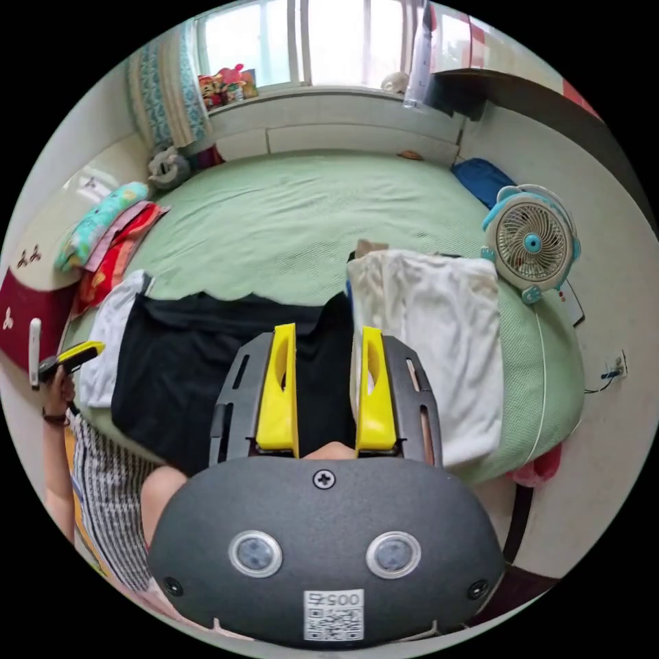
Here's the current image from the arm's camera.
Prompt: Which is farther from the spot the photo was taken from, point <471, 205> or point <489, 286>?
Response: point <471, 205>

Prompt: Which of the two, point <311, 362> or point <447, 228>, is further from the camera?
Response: point <447, 228>

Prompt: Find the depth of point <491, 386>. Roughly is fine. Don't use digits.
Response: twenty-one centimetres

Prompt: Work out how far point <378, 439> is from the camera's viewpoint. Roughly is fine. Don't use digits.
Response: six centimetres

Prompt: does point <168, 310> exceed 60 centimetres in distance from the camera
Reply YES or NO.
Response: NO

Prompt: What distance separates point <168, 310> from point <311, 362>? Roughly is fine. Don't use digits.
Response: thirty-seven centimetres

